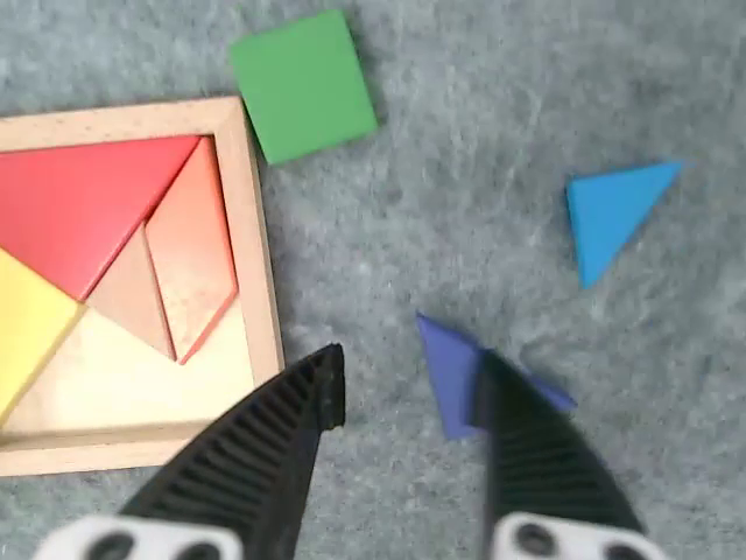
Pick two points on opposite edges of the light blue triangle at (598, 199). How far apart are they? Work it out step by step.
True size: about 2.7 cm
Edges: (572, 178), (636, 229)
Size in pixels = sqrt((636 - 572)^2 + (229 - 178)^2) = 82 px
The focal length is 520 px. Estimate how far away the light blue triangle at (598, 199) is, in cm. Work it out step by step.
Depth = focal length * true size / size in pixels = 520 * 2.7 / 82 = 17.1 cm
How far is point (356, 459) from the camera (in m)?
0.199
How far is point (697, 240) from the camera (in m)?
0.177
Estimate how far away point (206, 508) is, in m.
0.078
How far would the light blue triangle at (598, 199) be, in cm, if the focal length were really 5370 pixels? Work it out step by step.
Depth = focal length * true size / size in pixels = 5370 * 2.7 / 82 = 176.8 cm
